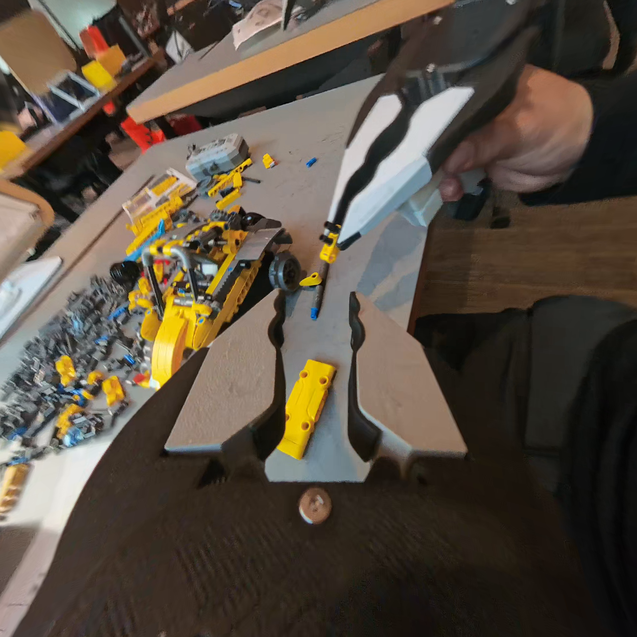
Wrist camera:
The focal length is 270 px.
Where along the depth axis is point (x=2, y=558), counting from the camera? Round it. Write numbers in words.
Twenty-one centimetres.
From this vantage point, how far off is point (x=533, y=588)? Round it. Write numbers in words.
Four centimetres.
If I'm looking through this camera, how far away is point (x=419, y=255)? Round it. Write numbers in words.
Twenty-two centimetres.
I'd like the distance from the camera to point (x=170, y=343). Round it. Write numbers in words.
Twenty centimetres.
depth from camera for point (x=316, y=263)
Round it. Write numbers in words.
Twenty-six centimetres.
